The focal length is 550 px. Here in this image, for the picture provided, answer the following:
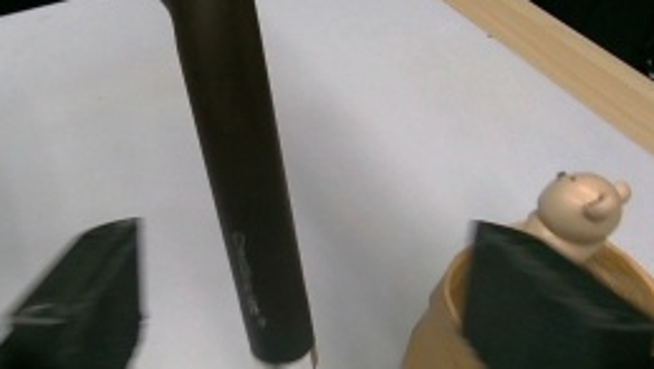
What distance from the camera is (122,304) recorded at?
0.078 meters

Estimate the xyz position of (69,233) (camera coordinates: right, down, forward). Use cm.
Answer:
(-14.4, 2.7, 29.0)

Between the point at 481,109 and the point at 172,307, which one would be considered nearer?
the point at 172,307

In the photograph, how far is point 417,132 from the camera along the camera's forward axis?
37.0 cm

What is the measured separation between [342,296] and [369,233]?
4.4 centimetres

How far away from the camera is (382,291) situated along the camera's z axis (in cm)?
28.7

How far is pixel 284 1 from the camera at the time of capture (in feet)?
1.519

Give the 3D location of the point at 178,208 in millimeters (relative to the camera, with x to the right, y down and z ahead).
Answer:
(-86, 14, 309)

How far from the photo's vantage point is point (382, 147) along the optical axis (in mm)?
357

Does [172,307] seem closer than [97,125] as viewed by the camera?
Yes

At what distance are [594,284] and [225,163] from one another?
3.02 inches

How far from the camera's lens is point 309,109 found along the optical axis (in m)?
0.376

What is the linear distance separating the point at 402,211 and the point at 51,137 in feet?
0.740

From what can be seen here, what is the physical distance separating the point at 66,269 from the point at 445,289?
149 millimetres

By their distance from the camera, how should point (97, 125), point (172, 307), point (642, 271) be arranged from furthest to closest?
1. point (97, 125)
2. point (172, 307)
3. point (642, 271)

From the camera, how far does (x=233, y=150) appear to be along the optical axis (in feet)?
0.406

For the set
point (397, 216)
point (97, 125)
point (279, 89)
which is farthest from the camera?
point (279, 89)

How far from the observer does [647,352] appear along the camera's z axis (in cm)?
7.1

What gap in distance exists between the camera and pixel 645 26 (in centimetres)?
123.7

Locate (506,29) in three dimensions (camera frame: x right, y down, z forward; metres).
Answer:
(0.142, -0.125, 0.475)

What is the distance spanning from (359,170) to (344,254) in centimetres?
6.3

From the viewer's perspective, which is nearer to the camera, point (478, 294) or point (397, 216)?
point (478, 294)
